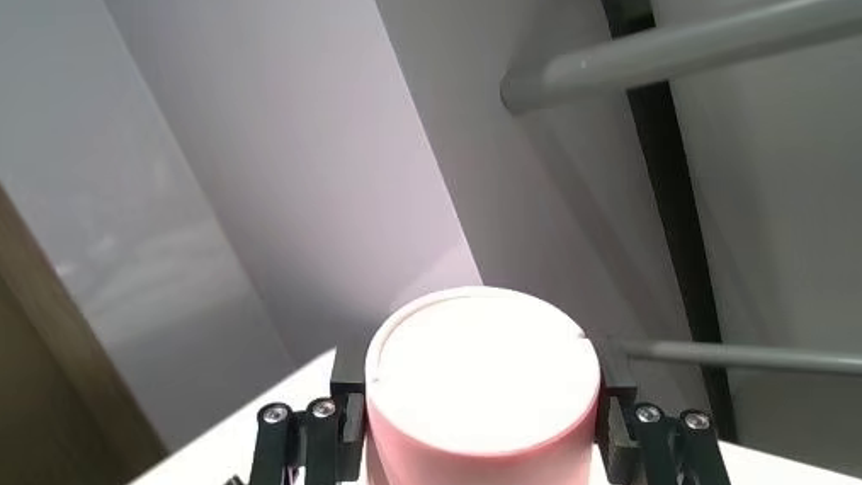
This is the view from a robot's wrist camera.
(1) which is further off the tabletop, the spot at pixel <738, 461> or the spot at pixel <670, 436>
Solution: the spot at pixel <670, 436>
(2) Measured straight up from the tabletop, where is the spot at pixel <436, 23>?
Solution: about 31.6cm
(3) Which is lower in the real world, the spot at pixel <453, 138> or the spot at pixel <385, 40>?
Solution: the spot at pixel <453, 138>
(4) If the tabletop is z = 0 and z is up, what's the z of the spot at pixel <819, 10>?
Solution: about 22.7cm
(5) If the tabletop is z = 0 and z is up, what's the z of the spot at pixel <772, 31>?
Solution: about 22.0cm
